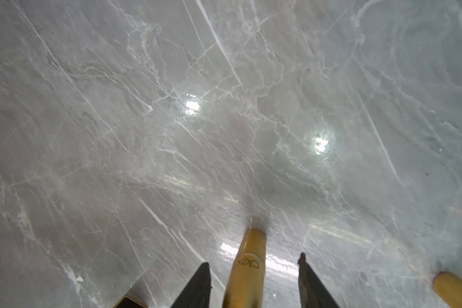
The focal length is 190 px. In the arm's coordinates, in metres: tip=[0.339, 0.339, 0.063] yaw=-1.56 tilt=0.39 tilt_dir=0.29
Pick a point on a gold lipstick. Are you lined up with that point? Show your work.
Gold lipstick: pixel (247, 278)
Where the gripper would land: (256, 272)
Offset right in the picture ~ -0.004 m
Offset up in the picture ~ -0.002 m
Picture right, in the arm's axes = (cos(yaw), sin(yaw)) = (cos(-1.56), sin(-1.56)) = (0.011, -1.000)
Picture up, in the arm's axes = (-sin(yaw), cos(yaw)) = (1.000, 0.011)
Move = offset right * picture right + offset up * picture up = -0.004 * (0.011, -1.000) + (-0.002) * (1.000, 0.011) = (-0.002, 0.004) m
Goal = tip + move = (0.339, 0.339) + (-0.002, 0.004) = (0.337, 0.343) m
Length of the move = sqrt((-0.002)**2 + 0.004**2) = 0.004 m
Lined up (within 0.02 m)? 0.004 < 0.02, so yes
